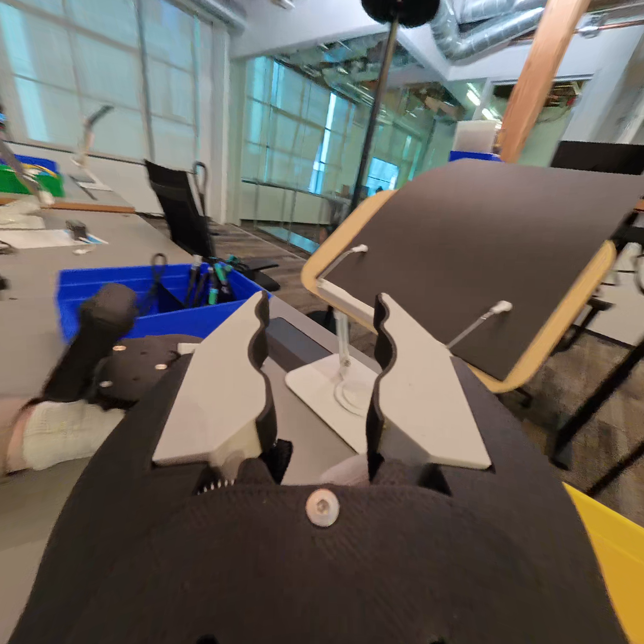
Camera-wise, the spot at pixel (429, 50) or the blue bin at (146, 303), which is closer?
the blue bin at (146, 303)
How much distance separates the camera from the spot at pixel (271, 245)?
4.36 m
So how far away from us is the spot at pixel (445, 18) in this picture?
2.42 m
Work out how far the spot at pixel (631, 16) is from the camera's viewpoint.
2.27 m
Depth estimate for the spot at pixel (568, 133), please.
2.68 m
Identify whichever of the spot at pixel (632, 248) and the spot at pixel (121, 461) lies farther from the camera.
the spot at pixel (632, 248)
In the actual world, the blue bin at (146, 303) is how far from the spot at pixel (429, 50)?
3.98 m
